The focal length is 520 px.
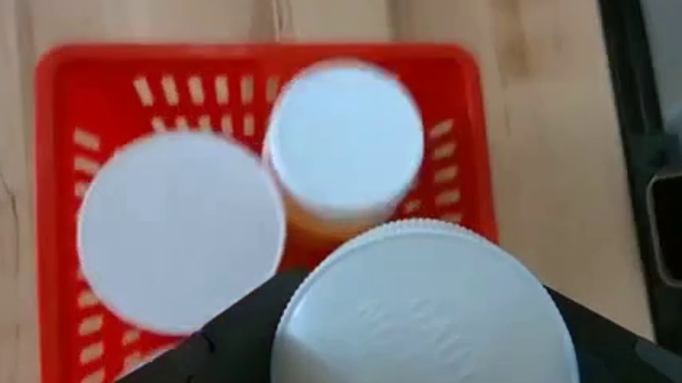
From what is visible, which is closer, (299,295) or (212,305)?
(299,295)

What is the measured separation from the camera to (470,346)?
0.074 m

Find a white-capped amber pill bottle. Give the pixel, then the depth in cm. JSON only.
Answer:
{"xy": [424, 359], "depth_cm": 7.4}

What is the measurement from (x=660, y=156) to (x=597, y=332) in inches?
6.57

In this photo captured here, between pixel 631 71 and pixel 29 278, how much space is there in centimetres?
24.3

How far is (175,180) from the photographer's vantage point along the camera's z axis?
0.118m

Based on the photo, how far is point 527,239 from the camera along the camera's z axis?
0.659 feet

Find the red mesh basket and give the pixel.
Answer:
(61, 90)

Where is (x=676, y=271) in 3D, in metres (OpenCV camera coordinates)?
(0.127, 0.030, 0.189)

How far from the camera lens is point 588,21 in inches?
8.64

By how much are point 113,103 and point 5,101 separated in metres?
0.071

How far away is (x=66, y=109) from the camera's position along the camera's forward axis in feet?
0.421

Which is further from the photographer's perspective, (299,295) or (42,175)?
(42,175)

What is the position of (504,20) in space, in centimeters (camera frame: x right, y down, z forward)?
(6.8, -7.1, 21.3)

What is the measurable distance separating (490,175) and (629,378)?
0.267 feet

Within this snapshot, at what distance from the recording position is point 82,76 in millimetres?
130

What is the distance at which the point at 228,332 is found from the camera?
0.074 metres

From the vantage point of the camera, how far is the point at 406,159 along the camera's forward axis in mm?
123

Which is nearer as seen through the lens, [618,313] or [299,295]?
[299,295]
